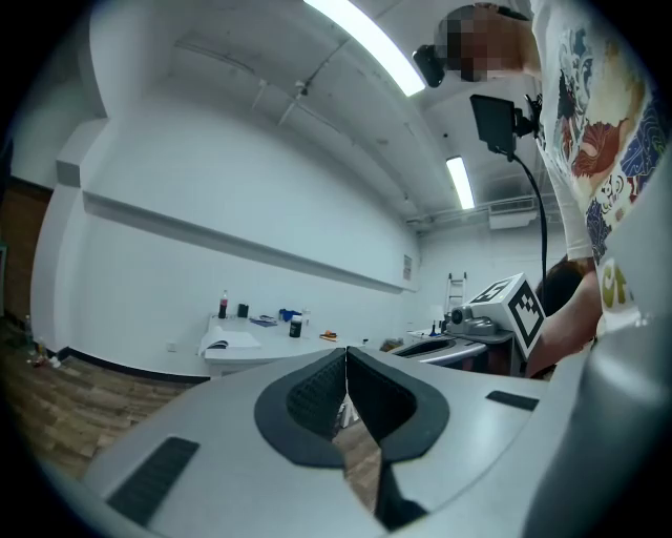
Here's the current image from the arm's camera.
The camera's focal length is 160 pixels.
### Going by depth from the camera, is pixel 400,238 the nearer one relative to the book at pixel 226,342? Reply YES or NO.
NO

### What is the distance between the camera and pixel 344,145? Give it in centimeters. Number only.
190.5

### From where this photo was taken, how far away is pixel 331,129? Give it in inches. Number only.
66.1

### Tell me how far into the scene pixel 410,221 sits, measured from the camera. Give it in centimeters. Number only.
335.9

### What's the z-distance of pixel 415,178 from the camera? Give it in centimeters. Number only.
242.6

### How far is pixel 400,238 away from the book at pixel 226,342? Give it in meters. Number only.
3.311

